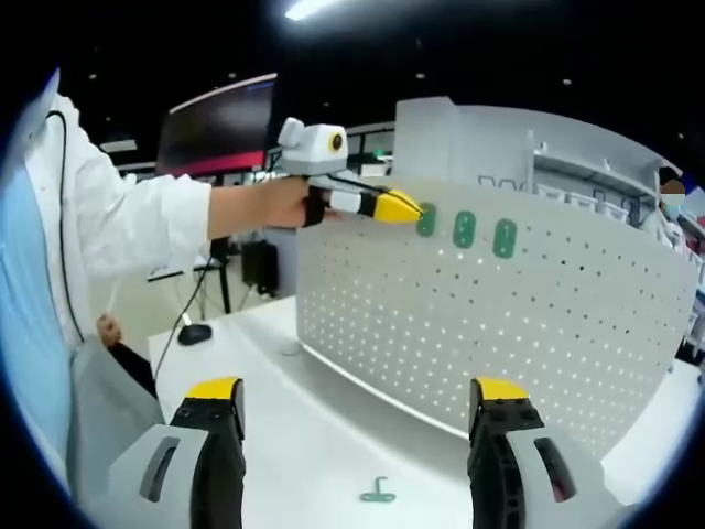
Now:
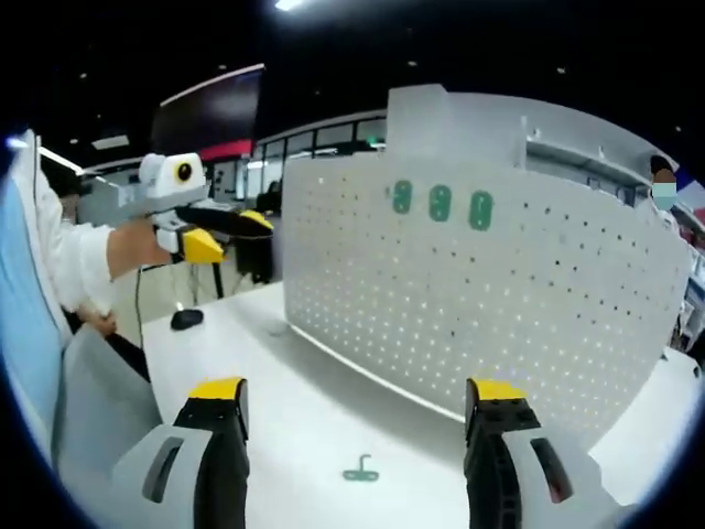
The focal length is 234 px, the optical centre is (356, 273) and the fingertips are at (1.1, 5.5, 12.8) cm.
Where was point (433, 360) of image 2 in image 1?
[449, 384]
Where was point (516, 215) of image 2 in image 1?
[524, 239]
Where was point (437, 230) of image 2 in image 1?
[442, 252]
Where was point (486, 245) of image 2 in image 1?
[490, 267]
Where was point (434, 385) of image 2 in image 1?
[449, 408]
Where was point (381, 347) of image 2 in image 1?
[397, 370]
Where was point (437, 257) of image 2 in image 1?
[442, 278]
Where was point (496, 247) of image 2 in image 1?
[501, 270]
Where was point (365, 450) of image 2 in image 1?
[381, 473]
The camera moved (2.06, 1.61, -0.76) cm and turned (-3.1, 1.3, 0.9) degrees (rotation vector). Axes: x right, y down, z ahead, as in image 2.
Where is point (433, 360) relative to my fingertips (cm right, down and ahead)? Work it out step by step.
Match in image 1: (449, 384)
Lens distortion: too large to triangulate
Estimated depth ≈ 31.6 cm
Right of the camera ≈ 11.4 cm
Down from the camera ≈ 13.0 cm
From the fingertips = (right, down, depth) − fingertips = (11.4, 13.0, 31.6) − (1.1, 5.5, 12.8) = (10.3, 7.5, 18.8) cm
Between the fingers? no
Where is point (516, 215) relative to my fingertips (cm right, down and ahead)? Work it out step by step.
Match in image 1: (524, 239)
Lens distortion: too large to triangulate
Estimated depth ≈ 20.7 cm
Right of the camera ≈ 17.4 cm
Down from the camera ≈ -6.3 cm
From the fingertips = (right, down, depth) − fingertips = (17.4, -6.3, 20.7) − (1.1, 5.5, 12.8) = (16.3, -11.8, 7.9) cm
Between the fingers? no
